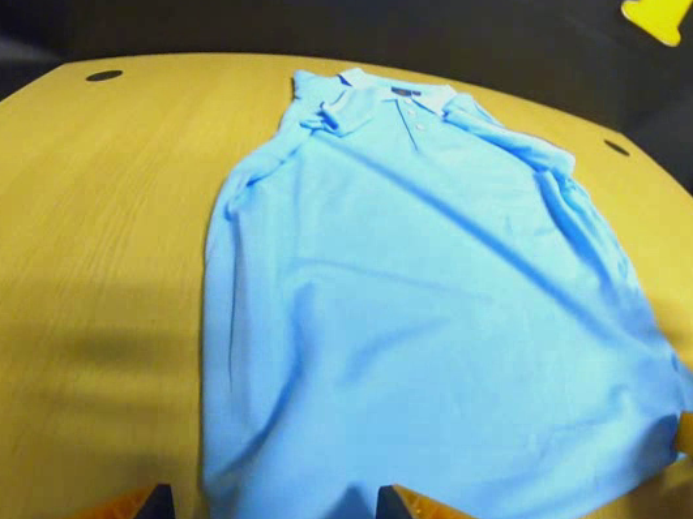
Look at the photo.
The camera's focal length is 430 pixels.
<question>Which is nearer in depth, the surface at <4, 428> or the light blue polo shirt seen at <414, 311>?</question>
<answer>The surface at <4, 428>.</answer>
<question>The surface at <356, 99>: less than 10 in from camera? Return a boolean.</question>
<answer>False</answer>
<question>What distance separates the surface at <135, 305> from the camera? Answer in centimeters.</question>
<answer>18.5 cm.</answer>
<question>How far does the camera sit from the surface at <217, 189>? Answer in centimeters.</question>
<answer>27.3 cm.</answer>
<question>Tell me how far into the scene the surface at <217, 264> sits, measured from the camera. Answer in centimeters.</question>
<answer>21.4 cm.</answer>
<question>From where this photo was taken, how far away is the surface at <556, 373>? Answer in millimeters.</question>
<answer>201 mm.</answer>
